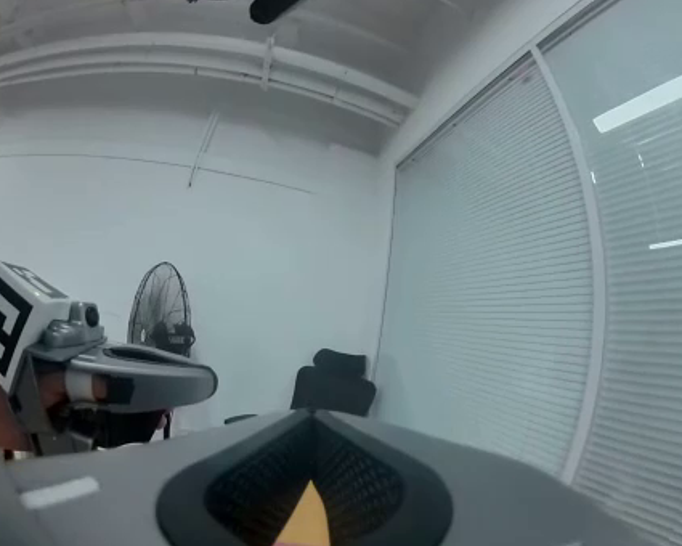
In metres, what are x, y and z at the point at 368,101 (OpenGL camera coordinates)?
(0.214, 1.206, -1.551)

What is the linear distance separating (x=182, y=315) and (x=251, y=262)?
21.74 inches

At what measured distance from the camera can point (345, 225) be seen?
1.79 meters

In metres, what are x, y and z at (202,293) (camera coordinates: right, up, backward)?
(-0.880, -0.119, -1.396)

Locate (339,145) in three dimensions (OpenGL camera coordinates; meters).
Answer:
(0.002, 1.052, -1.902)

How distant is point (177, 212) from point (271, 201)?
661 millimetres

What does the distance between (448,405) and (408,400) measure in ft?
0.85

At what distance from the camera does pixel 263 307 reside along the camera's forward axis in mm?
1512

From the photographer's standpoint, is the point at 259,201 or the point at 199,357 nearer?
the point at 199,357

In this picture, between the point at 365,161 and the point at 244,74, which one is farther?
the point at 365,161

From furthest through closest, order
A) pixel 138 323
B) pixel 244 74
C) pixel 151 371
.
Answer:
1. pixel 244 74
2. pixel 138 323
3. pixel 151 371

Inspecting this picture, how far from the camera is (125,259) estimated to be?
1247 mm

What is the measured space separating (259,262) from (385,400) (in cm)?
115.8

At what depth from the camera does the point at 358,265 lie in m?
1.77

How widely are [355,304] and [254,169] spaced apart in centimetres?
122.3

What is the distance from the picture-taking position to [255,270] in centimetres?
153.1

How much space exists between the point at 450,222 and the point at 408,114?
1039 mm

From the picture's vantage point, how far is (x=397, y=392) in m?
1.17

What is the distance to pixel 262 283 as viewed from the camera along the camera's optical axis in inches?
60.33

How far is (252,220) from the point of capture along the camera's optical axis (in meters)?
1.57

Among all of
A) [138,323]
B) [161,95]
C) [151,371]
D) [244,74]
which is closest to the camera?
[151,371]

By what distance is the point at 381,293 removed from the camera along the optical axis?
60.60 inches

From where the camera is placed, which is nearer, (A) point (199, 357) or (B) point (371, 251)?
(A) point (199, 357)
